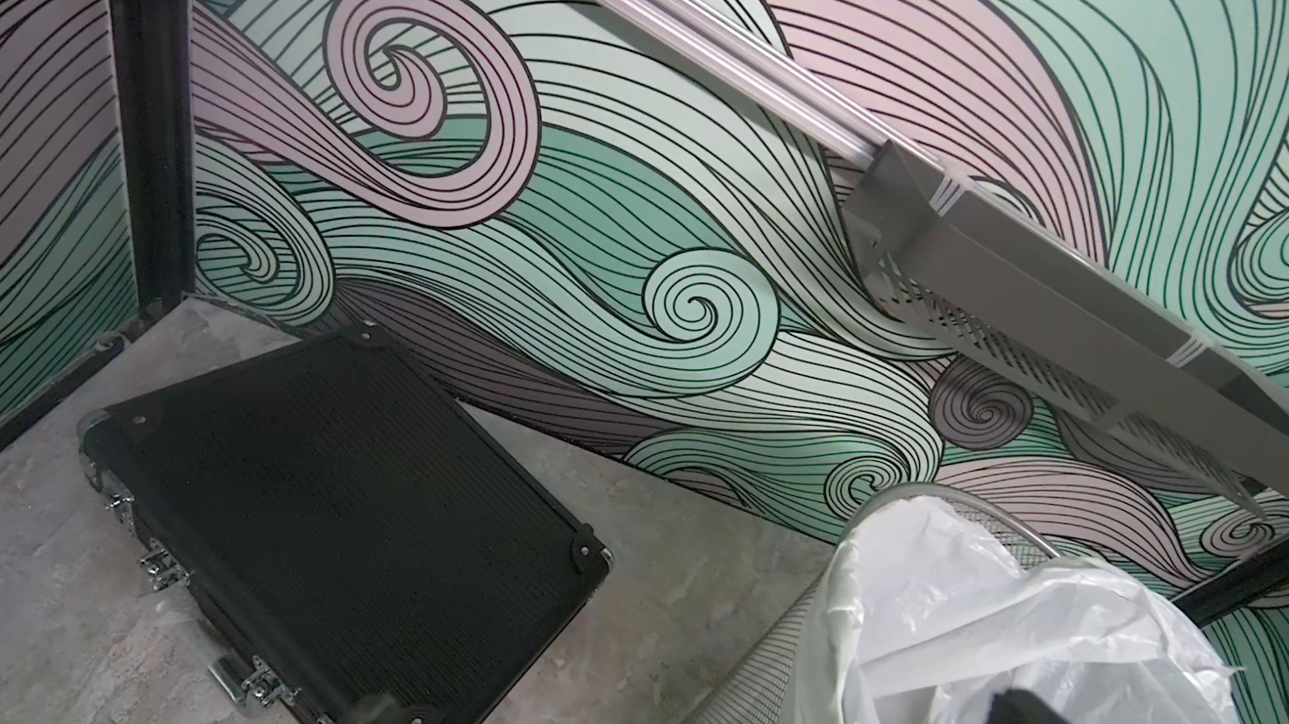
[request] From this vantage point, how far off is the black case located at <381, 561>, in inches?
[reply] 15.4 in
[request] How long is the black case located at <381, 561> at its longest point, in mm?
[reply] 298 mm
